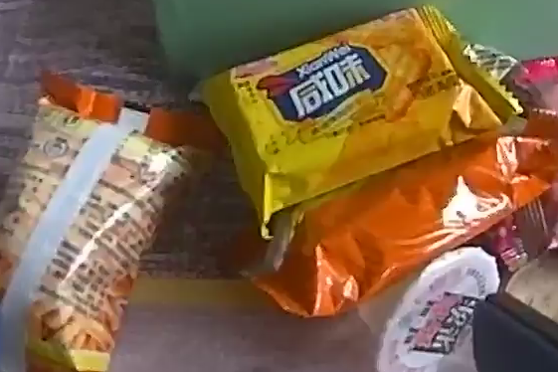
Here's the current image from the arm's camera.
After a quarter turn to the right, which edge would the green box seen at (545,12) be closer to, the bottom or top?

bottom

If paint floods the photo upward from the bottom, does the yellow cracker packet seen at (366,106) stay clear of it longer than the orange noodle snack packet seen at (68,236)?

yes

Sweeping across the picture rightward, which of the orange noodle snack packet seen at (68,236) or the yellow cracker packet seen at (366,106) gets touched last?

the yellow cracker packet

